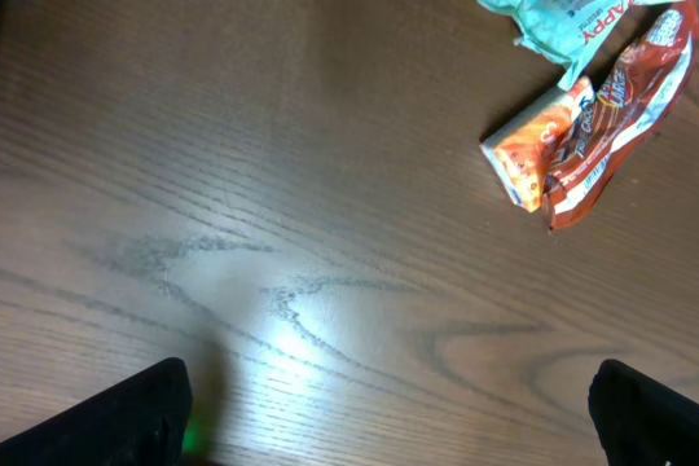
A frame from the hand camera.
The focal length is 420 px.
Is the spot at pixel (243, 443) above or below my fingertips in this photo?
below
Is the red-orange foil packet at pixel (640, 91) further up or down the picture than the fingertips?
up
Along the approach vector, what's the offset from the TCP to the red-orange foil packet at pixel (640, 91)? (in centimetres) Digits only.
19.3
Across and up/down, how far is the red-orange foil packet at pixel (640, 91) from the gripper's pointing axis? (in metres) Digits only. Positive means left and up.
[-0.152, 0.039]
